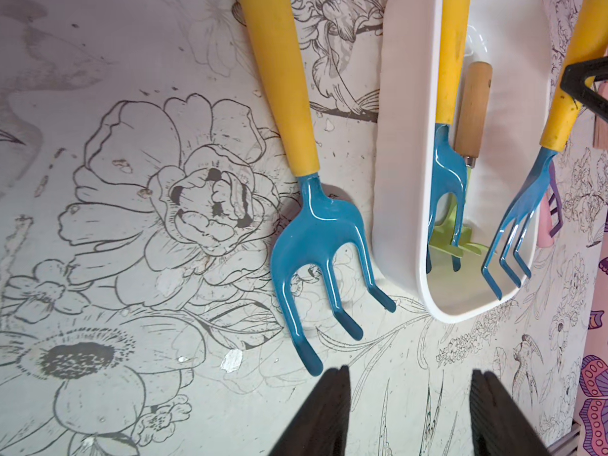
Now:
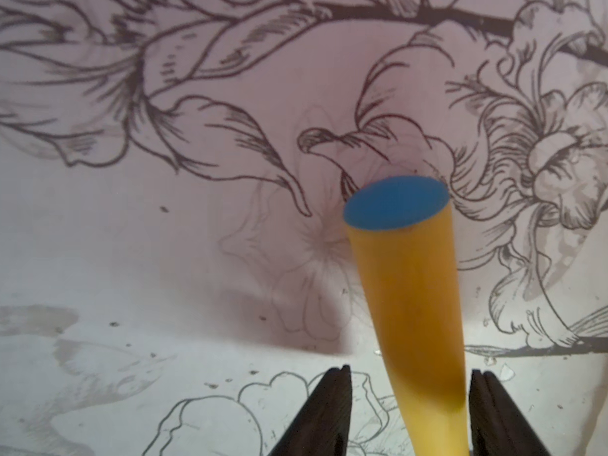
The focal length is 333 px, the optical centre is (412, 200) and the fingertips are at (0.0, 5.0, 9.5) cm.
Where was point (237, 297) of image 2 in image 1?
[164, 30]
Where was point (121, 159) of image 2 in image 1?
out of view
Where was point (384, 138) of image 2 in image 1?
out of view
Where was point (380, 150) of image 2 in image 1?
out of view
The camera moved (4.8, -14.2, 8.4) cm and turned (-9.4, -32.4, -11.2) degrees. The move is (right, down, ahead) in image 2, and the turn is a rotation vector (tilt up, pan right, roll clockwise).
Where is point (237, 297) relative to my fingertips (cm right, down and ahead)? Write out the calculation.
In image 1: (164, 30)
Lens distortion: small, but non-square pixels can throw off triangulation
Depth by eye ≈ 9.3 cm
Right of the camera ≈ -4.9 cm
Down from the camera ≈ 2.5 cm
Offset = (right, down, depth) - fingertips = (-4.9, 2.5, 9.3) - (0.0, 5.0, 9.5) = (-4.9, -2.5, -0.2) cm
Between the fingers? no
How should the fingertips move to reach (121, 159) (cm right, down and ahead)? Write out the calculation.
In image 1: out of view, so can't triangulate
Depth by eye ≈ 7.7 cm
Right of the camera = (x - centre x) · depth / focal length = (121 - 412) · 7.7 / 333 = -6.7 cm
Down from the camera = (y - centre y) · depth / focal length = (159 - 200) · 7.7 / 333 = -0.9 cm
Offset = (right, down, depth) - fingertips = (-6.7, -0.9, 7.7) - (0.0, 5.0, 9.5) = (-6.7, -5.9, -1.8) cm
Between the fingers? no
